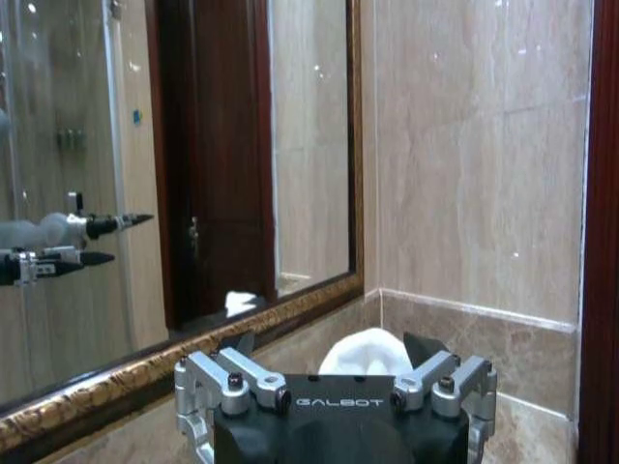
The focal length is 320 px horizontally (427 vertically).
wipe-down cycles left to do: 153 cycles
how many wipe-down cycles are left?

153 cycles

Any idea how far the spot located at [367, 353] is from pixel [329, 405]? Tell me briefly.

0.316 m or so.

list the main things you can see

A framed mirror, tiled walls, a white bundle, a gripper, and a dark wooden door and robot arm in the reflection.

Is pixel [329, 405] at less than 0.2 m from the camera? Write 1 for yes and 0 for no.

1

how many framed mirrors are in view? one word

One

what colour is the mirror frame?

The mirror frame is gold and dark brown.

